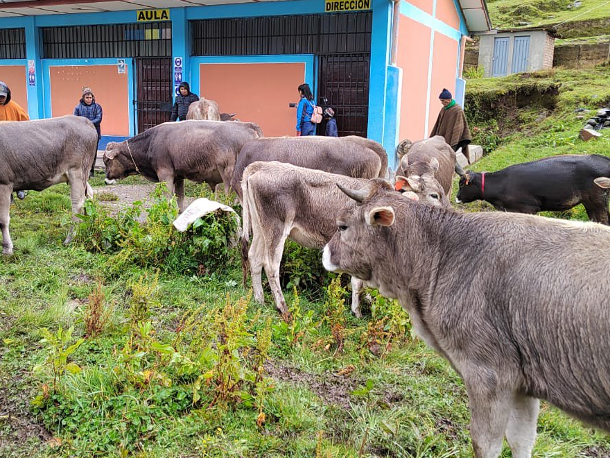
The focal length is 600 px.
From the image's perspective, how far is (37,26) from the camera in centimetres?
1478

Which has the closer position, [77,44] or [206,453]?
[206,453]

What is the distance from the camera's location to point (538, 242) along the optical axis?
292 centimetres

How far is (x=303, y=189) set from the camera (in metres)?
5.67

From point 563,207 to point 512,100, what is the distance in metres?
10.4

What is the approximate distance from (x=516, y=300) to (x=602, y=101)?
14.8 m

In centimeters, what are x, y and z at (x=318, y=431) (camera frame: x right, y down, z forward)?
(8, 122, 372)

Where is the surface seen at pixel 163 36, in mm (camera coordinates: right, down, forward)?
(-3294, -4472, 13638)

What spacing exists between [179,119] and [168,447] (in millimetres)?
9378

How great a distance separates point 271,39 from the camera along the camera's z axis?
42.0 feet

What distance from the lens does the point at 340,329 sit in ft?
16.0

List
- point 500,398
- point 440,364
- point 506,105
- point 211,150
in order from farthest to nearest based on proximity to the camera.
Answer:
point 506,105 → point 211,150 → point 440,364 → point 500,398

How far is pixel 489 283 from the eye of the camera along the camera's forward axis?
2962mm

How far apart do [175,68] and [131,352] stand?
34.7ft

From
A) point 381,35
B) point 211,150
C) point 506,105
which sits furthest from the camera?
point 506,105

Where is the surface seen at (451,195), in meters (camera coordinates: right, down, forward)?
(2.39, -0.56, 10.05)

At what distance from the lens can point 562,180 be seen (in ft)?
27.4

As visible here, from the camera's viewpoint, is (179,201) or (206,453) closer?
(206,453)

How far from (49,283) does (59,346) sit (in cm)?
218

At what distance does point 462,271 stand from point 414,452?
1.28 meters

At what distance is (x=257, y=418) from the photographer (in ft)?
12.4

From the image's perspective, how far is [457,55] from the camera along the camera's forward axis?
16.9m

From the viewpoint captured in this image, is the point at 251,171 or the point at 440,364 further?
the point at 251,171
